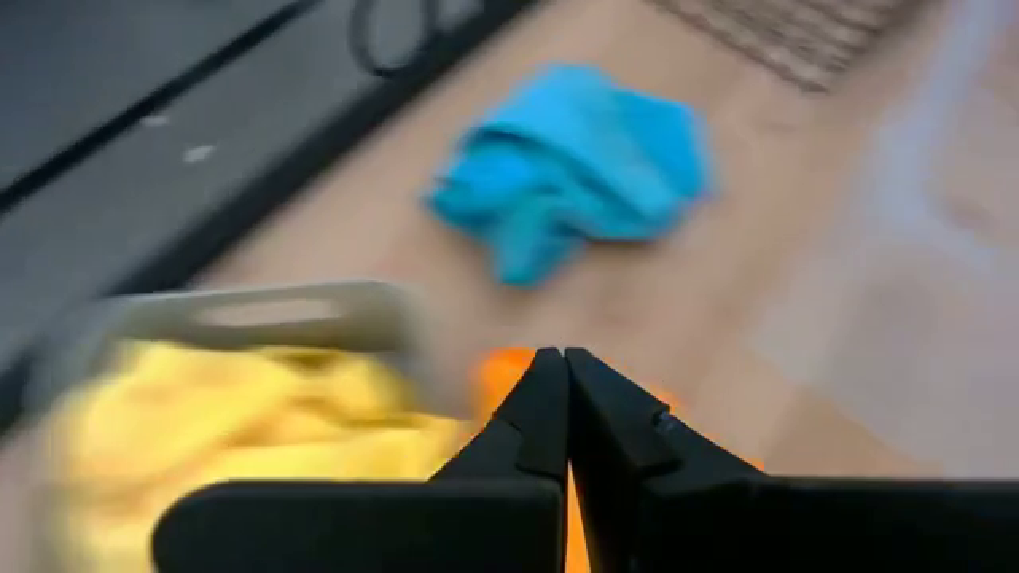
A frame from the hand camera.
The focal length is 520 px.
<question>Which is more close to camera, the blue towel at x=581, y=167 or the yellow towel at x=199, y=416?</question>
<answer>the yellow towel</answer>
<question>What's the 3D distance the blue towel at x=581, y=167 to the yellow towel at x=199, y=416?</question>
<answer>approximately 0.215 meters</answer>
<question>Is the width of the blue towel at x=581, y=167 above 0.2 meters?</question>
<answer>no</answer>
